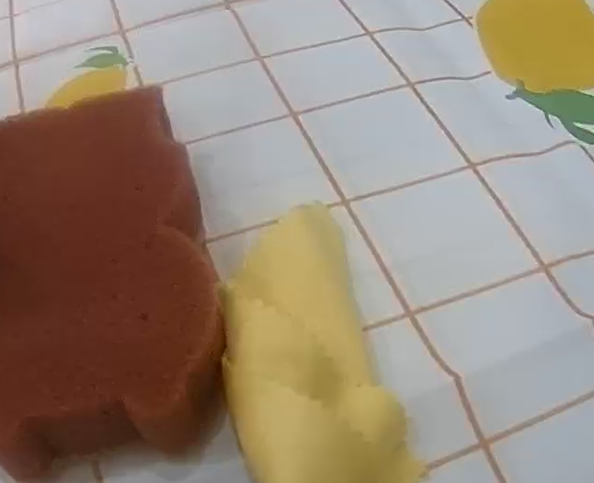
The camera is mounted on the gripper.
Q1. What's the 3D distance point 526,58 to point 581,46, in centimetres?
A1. ~3 centimetres.

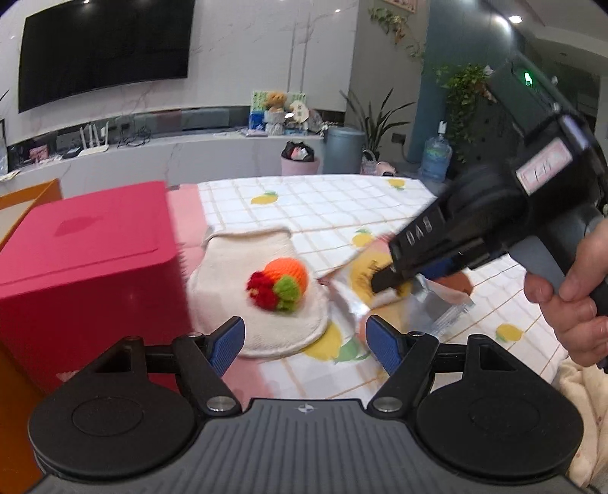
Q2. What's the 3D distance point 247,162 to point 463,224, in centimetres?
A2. ~160 centimetres.

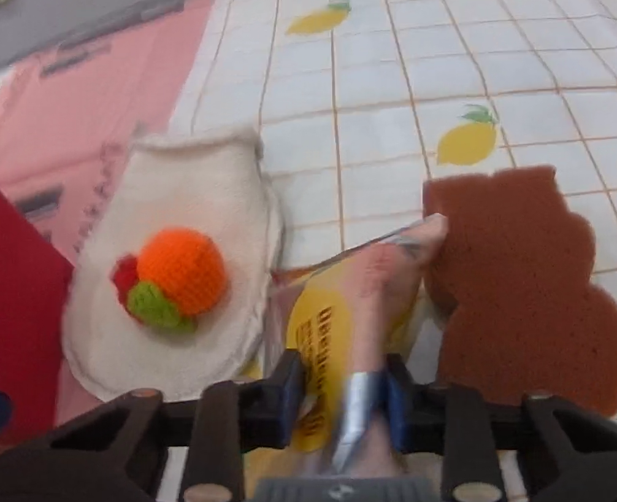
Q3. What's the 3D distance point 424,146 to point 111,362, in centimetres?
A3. ~19 centimetres.

